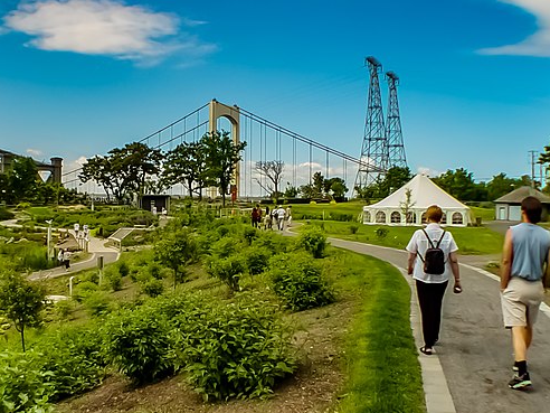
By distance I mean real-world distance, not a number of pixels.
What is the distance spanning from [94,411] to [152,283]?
1069cm

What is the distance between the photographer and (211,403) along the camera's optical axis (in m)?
6.28

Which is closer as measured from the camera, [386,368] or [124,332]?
[386,368]

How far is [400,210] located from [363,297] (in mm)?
37035

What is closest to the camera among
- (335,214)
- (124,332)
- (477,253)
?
(124,332)

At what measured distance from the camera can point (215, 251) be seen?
20.1 meters

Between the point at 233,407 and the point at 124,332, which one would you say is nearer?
the point at 233,407

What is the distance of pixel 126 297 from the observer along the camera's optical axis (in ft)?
68.9

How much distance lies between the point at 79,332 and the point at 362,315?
540 centimetres

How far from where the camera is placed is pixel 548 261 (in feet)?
19.9

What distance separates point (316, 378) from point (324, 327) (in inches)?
104

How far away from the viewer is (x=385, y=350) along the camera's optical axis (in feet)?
23.4

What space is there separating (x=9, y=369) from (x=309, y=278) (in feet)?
23.5

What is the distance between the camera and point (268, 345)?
647cm

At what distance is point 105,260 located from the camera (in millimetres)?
39174

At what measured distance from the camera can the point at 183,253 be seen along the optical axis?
21.0 metres

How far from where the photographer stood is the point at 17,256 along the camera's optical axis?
38.8 meters

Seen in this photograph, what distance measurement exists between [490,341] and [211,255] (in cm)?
1153

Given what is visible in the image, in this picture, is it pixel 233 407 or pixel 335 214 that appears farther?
pixel 335 214

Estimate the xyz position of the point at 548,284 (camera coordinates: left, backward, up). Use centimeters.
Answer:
(-259, -605, -75)

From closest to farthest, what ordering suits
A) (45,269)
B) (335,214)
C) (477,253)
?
(477,253), (45,269), (335,214)

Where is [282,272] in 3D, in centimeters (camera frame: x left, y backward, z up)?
(-12, -1147, -126)

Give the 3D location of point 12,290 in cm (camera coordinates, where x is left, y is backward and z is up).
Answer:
(673, -1486, -216)
